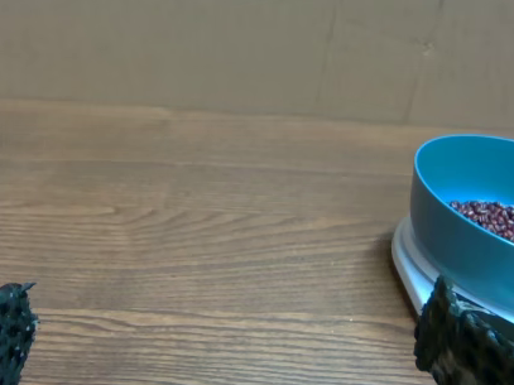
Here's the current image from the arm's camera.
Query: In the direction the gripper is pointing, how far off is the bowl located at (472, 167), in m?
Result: 0.257 m
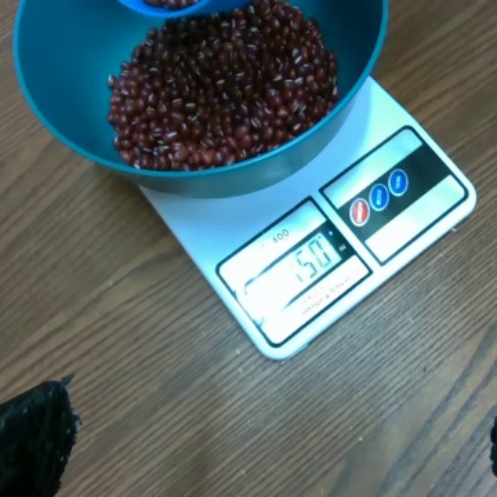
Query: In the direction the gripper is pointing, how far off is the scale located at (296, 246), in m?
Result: 0.152 m
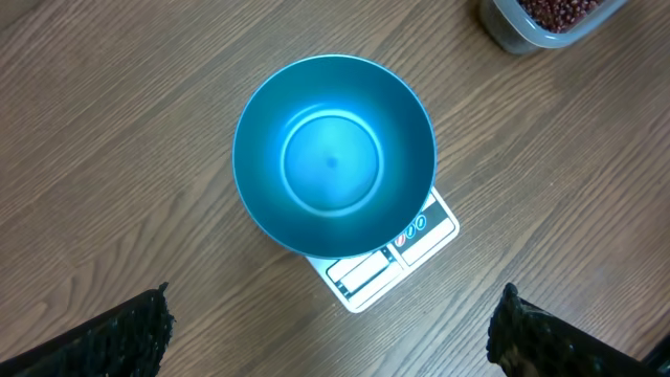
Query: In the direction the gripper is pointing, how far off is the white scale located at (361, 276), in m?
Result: 0.213 m
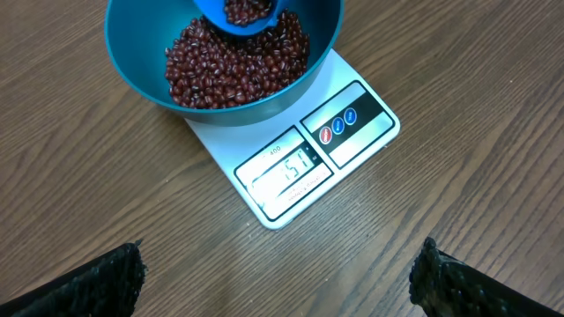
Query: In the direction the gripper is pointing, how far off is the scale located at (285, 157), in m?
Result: 0.153 m
